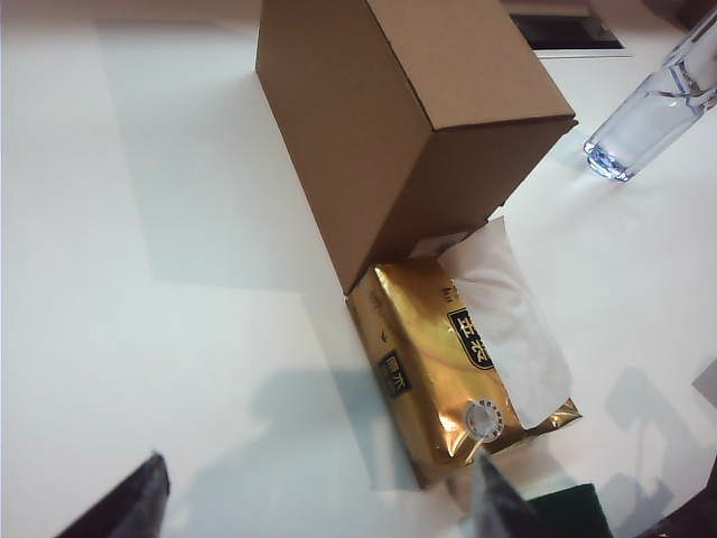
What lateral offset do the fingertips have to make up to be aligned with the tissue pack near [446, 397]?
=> right by 53 millimeters
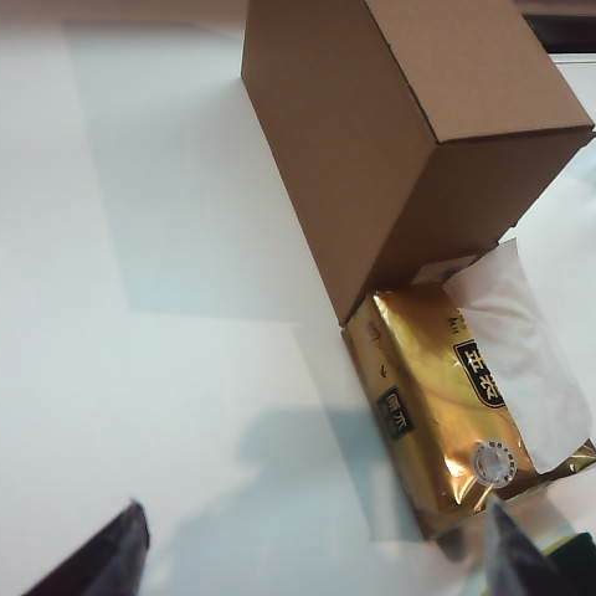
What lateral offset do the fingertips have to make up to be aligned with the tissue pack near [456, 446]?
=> right by 53 millimeters
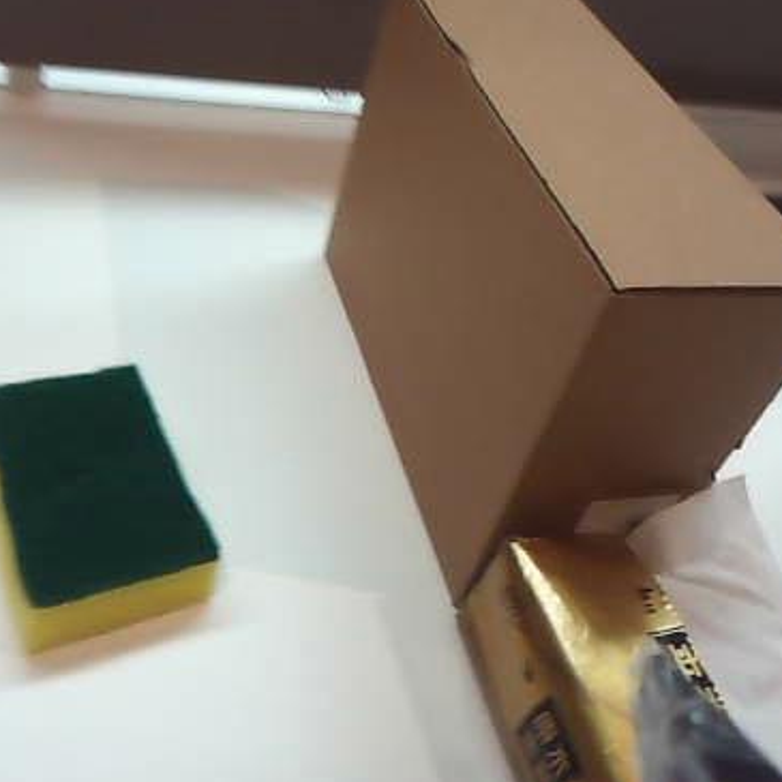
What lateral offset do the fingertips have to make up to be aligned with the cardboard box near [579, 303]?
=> right by 80 millimeters
